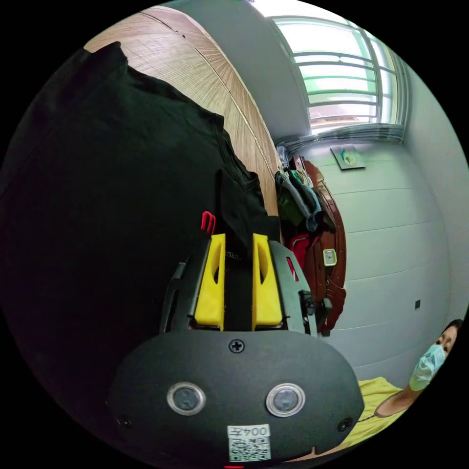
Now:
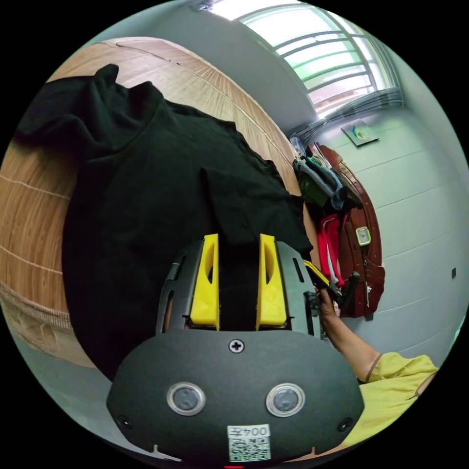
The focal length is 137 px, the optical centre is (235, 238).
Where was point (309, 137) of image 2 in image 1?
[297, 150]
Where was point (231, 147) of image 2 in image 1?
[210, 152]
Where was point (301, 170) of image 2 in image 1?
[283, 185]
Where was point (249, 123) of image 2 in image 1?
[241, 122]
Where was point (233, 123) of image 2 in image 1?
[221, 118]
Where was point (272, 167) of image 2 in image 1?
[255, 182]
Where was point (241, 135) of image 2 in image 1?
[228, 136]
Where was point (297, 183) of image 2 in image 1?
[276, 198]
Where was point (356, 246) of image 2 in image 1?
[321, 266]
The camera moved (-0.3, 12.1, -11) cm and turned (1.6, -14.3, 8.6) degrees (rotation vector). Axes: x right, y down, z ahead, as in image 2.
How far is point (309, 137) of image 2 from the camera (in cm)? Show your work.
In image 1: (297, 150)
Lens distortion: too large to triangulate
Estimated depth ~ 241.3 cm
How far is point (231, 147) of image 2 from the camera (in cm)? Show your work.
In image 1: (210, 152)
Lens distortion: too large to triangulate
Estimated depth ~ 41.3 cm
